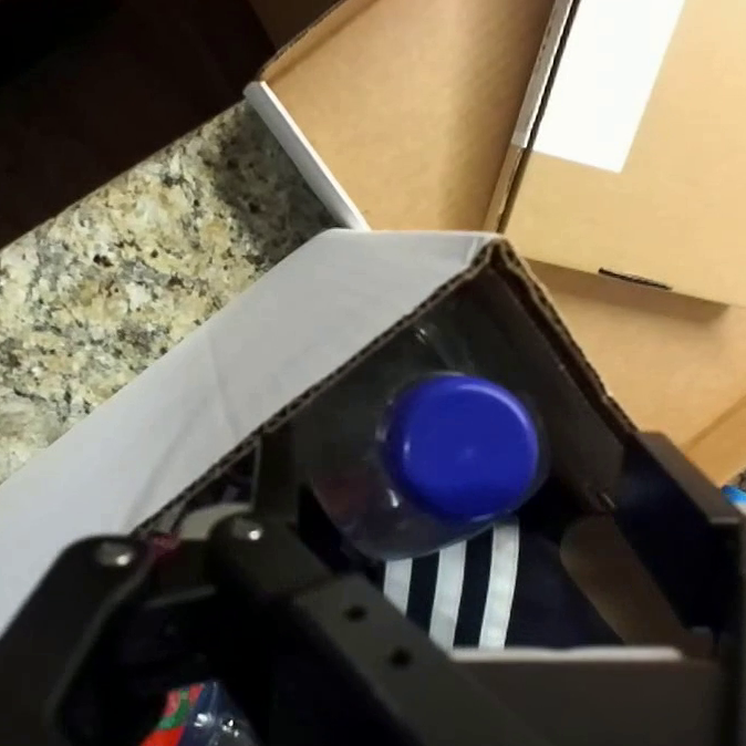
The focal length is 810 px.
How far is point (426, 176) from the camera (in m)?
0.427
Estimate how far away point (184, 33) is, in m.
1.176
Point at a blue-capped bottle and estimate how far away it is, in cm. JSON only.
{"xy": [418, 438], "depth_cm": 16.2}
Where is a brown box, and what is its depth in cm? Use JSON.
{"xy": [694, 92], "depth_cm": 39.8}
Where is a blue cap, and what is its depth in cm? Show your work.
Pixel: (463, 438)
Endpoints: (384, 436), (539, 462)
Apparent size = √((539 − 384)² + (462 − 436)²) = 157 px
Real size ≈ 3.2 cm
Distance = focal length × real size ÷ apparent size = 810 × 3.2 ÷ 157 = 16.5 cm
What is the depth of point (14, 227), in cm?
120.1
